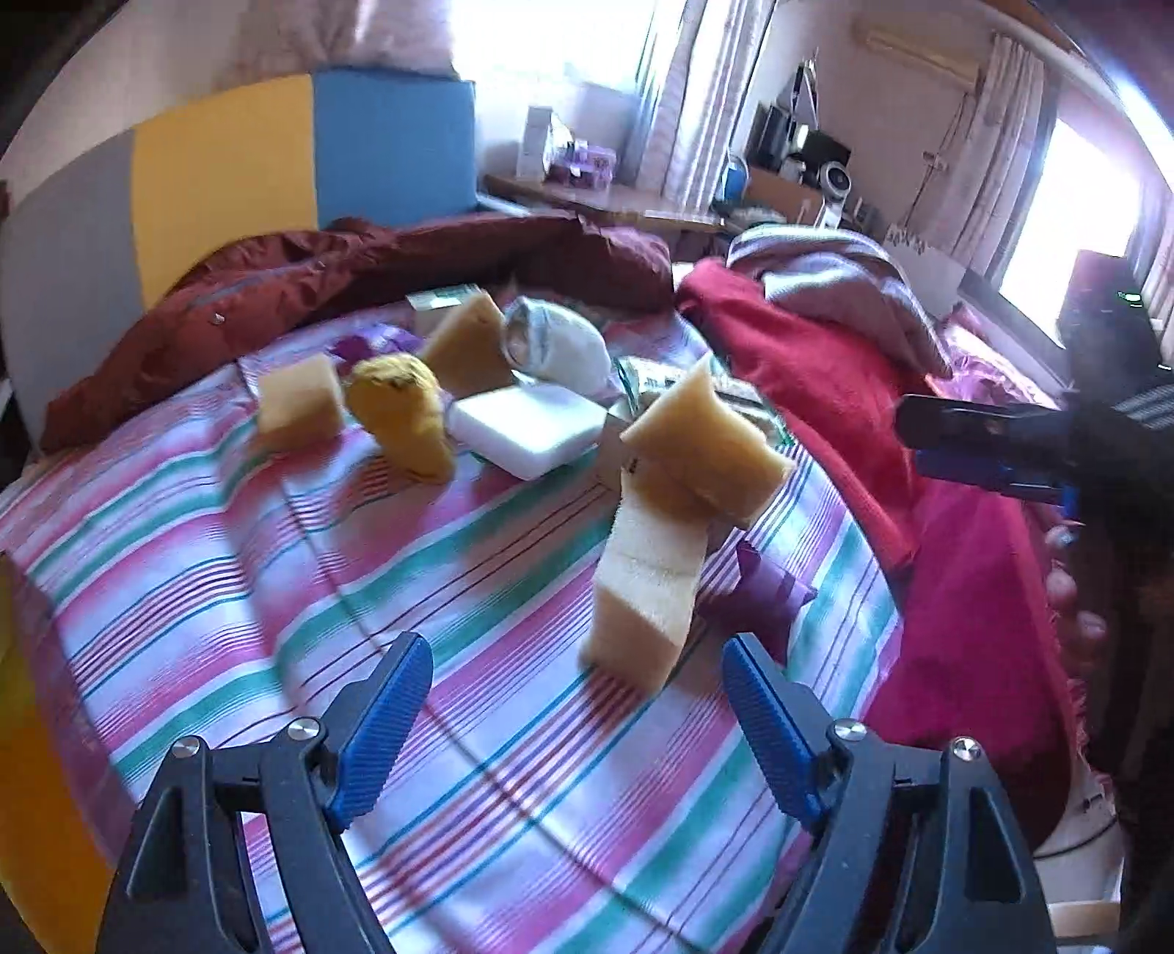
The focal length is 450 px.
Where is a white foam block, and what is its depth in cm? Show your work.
Pixel: (532, 428)
Edges: (471, 397), (581, 453)
Apparent size = sqrt((581 - 471)^2 + (453 - 397)^2) = 123 px
Physical size ≈ 6.7 cm
Distance = focal length * physical size / apparent size = 450 * 6.7 / 123 = 24.5 cm
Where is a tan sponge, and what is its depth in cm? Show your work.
Pixel: (690, 432)
Edges: (661, 396), (764, 506)
Apparent size = sqrt((764 - 661)^2 + (506 - 396)^2) = 151 px
Physical size ≈ 6.7 cm
Distance = focal length * physical size / apparent size = 450 * 6.7 / 151 = 20.0 cm
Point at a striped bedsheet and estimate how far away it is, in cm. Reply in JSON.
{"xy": [205, 584], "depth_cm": 18.2}
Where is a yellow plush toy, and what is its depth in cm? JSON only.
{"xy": [393, 392], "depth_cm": 22.1}
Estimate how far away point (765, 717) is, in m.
0.09
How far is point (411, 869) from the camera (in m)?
0.13
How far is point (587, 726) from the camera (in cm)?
18.0
